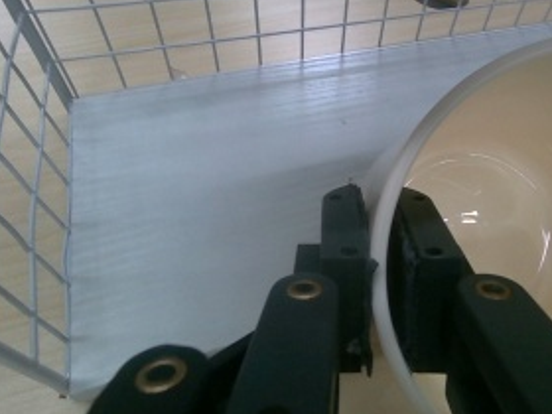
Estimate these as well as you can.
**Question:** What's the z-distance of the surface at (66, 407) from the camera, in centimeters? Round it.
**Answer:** 17 cm

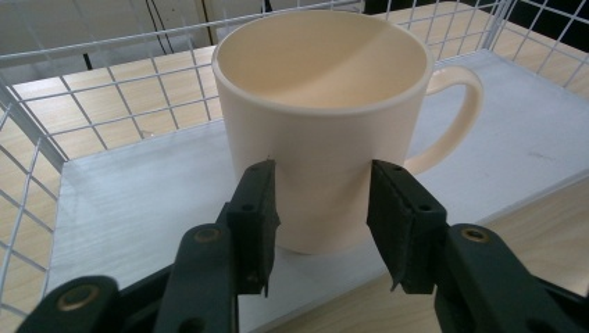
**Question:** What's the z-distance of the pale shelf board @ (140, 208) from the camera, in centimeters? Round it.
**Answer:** 18 cm

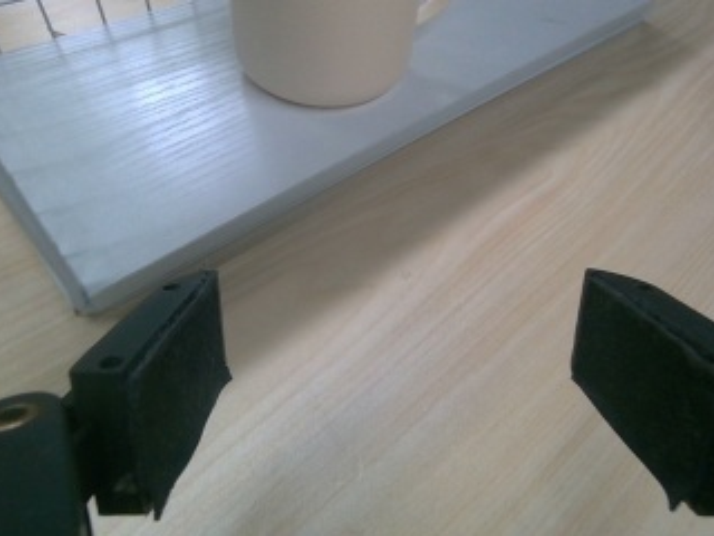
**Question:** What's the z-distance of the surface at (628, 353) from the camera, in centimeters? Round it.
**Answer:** 8 cm

